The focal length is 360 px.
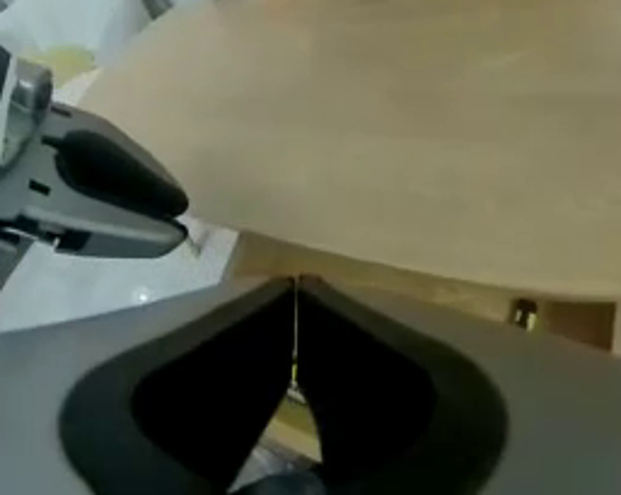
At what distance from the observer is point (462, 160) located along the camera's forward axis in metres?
0.28

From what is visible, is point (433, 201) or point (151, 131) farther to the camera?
point (151, 131)

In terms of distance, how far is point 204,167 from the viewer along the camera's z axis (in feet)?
1.29

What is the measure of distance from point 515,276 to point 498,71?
0.629 feet

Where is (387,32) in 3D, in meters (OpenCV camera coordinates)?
(0.095, -0.245, 0.372)

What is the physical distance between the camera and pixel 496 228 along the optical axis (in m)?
0.25

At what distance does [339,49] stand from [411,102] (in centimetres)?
13.8

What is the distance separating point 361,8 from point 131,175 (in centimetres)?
37.5

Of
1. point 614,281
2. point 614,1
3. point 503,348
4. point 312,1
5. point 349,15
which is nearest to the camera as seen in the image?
point 503,348

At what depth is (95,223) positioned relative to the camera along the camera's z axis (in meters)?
0.18

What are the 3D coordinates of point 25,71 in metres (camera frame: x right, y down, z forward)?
(-0.156, -0.082, 0.150)

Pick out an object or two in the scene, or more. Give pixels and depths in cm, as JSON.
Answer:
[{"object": "oval wooden table", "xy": [501, 95], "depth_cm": 28.3}]

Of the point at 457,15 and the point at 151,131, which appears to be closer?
the point at 457,15

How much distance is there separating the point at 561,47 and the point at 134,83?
0.64 metres

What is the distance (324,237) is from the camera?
0.30 meters

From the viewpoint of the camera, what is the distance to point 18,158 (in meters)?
0.16

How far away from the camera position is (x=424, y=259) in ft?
0.88

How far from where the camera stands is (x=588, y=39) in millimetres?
262
